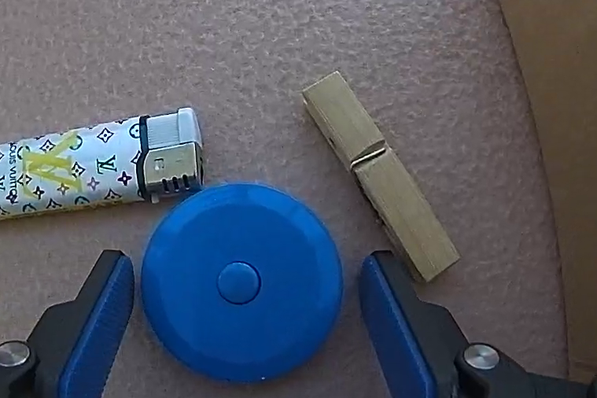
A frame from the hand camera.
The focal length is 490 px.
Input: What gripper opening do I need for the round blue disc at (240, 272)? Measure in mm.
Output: Approximately 48 millimetres.
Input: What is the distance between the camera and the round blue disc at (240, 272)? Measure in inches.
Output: Approximately 4.4 inches.
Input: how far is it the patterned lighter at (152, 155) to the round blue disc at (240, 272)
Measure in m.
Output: Approximately 0.039 metres.
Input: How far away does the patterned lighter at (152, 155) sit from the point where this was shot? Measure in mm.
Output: Approximately 126 millimetres.
